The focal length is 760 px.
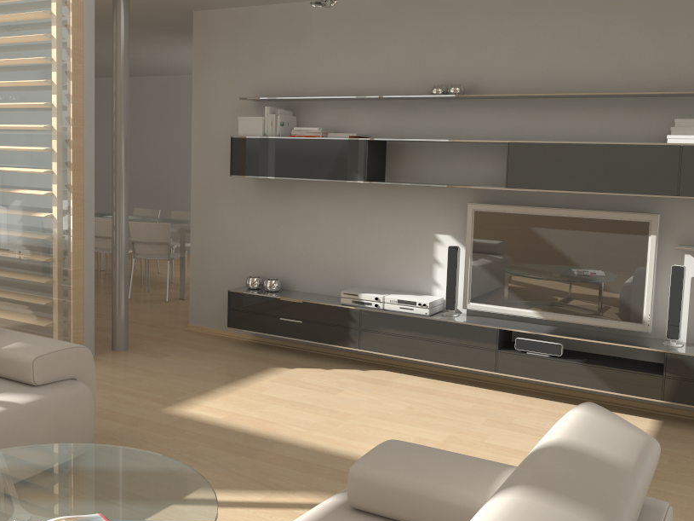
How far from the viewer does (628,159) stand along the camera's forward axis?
441 cm

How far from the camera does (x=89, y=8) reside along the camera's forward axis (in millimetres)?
5265

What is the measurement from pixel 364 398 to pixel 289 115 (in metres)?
2.28

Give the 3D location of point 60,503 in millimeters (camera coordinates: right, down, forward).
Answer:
(-922, 779, 2456)

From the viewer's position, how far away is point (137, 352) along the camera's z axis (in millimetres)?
5771

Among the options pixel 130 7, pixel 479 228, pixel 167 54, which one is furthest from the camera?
pixel 167 54

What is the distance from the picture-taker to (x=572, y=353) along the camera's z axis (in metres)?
4.90

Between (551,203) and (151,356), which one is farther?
(151,356)

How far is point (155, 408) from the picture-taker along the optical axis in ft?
14.8

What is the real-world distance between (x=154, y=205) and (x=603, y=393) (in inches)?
332

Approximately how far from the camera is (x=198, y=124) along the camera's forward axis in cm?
634

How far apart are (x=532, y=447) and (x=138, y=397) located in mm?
2376

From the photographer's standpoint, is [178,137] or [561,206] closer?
[561,206]

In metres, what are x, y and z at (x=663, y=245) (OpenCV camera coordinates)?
(1.95, -0.09, 4.64)

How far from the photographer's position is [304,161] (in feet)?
18.1

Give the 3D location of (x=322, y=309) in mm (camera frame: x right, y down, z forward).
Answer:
(-181, 355, 5556)

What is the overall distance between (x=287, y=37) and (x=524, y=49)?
1.90m

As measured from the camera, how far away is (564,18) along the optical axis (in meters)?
4.80

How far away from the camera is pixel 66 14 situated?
5.10m

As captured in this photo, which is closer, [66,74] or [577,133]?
[577,133]

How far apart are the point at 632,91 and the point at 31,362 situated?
12.2ft

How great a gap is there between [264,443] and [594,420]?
93.0 inches

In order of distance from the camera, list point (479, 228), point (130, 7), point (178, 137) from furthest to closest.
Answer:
point (178, 137)
point (130, 7)
point (479, 228)
